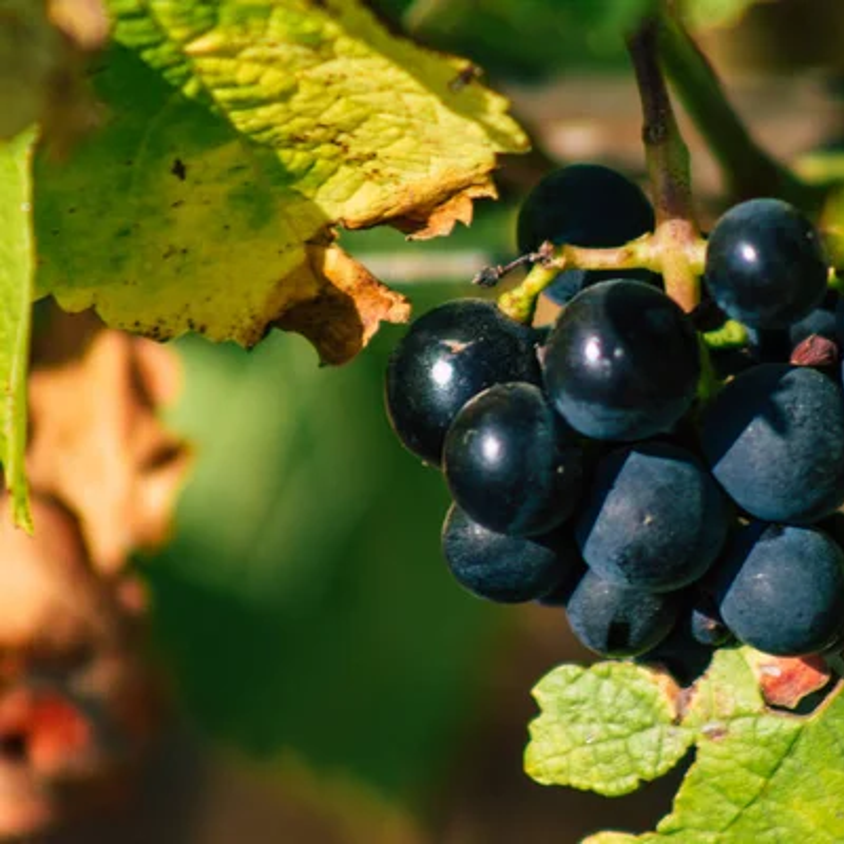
* **the dark purple grape near 452,370 z distance from camera:** 9 inches
